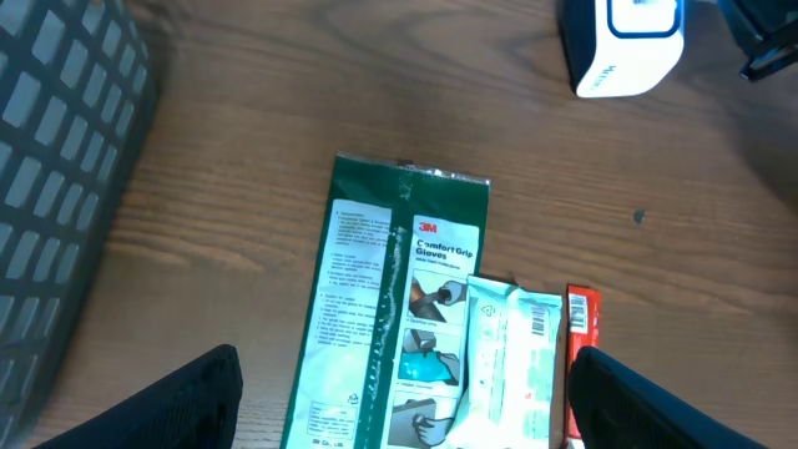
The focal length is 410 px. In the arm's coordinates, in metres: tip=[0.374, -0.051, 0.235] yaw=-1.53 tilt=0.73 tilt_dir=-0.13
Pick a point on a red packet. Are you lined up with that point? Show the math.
Red packet: pixel (582, 297)
Where the gripper would land if it went straight down: (356, 343)
Gap right in the image ≈ 0.198 m
Gap up in the image ≈ 0.039 m
Image right, in the arm's axes = (cos(yaw), sin(yaw)) = (cos(-1.53), sin(-1.53)) = (0.041, -0.999)
Image up, in the arm's axes = (-sin(yaw), cos(yaw)) = (0.999, 0.041)
Move = gap right * image right + gap up * image up = 0.198 * (0.041, -0.999) + 0.039 * (0.999, 0.041) = (0.047, -0.196) m
Goal = tip + move = (0.374, -0.051) + (0.047, -0.196) = (0.421, -0.247) m
Distance to move = sqrt(0.047^2 + (-0.196)^2) = 0.202 m
Lined up (within 0.02 m)? 0.202 >= 0.02, so no
